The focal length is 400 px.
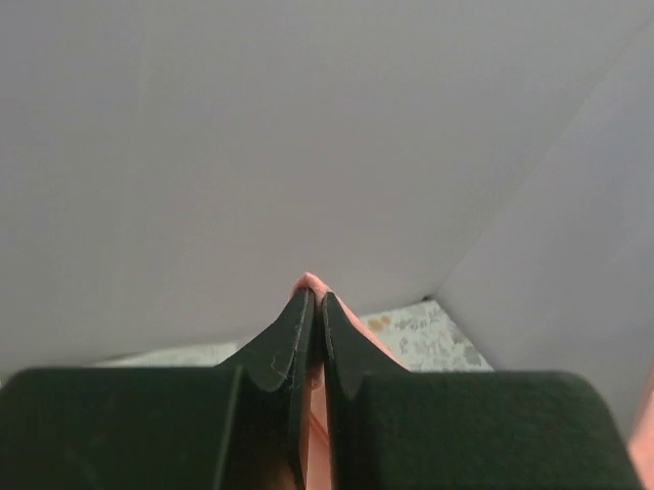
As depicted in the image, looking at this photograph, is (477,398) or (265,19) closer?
(477,398)

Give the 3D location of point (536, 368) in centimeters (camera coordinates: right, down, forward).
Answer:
(49.9, 27.3, 90.9)

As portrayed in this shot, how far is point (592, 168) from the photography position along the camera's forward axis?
2.620 ft

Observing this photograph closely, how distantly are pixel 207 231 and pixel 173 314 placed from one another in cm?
17.5

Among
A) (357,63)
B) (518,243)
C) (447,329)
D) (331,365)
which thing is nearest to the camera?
(331,365)

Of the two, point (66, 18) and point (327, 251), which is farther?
point (327, 251)

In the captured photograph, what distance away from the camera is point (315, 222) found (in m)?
0.663

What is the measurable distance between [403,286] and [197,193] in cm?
61.7

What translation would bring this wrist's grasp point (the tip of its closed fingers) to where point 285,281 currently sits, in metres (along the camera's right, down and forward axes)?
(-0.060, 0.041, 0.585)

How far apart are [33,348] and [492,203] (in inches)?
35.84

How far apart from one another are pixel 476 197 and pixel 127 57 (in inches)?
28.31

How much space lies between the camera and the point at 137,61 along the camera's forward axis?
14.95 inches

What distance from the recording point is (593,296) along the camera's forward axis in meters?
0.810

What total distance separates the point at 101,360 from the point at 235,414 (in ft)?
2.360

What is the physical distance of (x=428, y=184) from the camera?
74.5 centimetres

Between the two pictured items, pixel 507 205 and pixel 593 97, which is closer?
pixel 593 97

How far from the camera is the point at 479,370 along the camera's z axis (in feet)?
3.115

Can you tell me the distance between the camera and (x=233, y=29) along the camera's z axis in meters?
0.401

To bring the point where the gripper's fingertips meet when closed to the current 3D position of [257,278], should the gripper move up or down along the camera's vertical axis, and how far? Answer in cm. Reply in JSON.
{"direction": "down", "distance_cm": 3.2}

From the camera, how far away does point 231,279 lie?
0.660 m

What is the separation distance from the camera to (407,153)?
0.658 metres

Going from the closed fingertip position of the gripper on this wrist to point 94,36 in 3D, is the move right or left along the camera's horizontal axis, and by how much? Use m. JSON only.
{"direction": "left", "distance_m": 0.197}

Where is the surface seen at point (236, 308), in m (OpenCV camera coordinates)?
(-0.148, 0.108, 0.719)

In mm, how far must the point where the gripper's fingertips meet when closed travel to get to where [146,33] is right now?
347

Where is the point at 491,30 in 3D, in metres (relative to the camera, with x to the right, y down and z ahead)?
(0.245, -0.311, 0.563)

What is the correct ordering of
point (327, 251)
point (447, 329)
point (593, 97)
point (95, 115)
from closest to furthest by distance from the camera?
1. point (95, 115)
2. point (327, 251)
3. point (593, 97)
4. point (447, 329)

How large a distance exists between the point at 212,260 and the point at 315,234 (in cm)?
17.9
